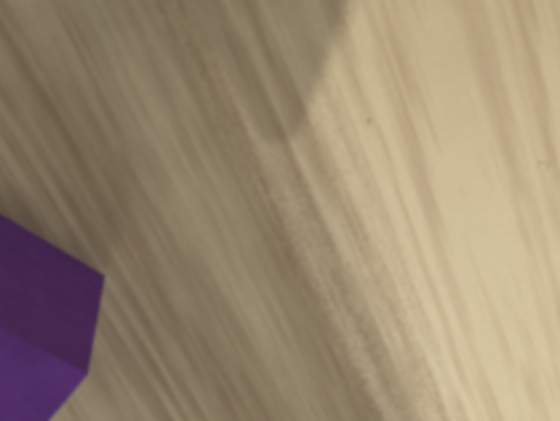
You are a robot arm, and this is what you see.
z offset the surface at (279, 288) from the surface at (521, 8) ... 2.4 cm
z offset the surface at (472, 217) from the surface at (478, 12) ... 2.3 cm
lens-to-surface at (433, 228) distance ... 16.5 cm
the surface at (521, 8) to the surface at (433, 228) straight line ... 5.1 cm
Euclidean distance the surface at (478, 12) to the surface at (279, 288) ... 7.4 cm
